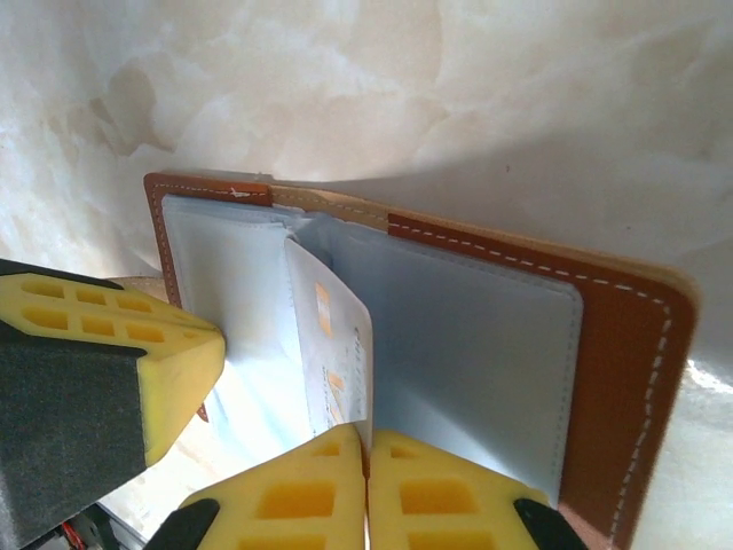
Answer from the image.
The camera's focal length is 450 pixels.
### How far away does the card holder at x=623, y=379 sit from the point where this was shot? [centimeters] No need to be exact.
9 cm

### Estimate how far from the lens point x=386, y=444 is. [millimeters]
82 mm

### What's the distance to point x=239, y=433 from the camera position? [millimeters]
178 mm

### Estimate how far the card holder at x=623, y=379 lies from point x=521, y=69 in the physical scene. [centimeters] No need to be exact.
6 cm

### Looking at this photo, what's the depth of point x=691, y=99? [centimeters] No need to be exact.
7 cm

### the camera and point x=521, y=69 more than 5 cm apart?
yes

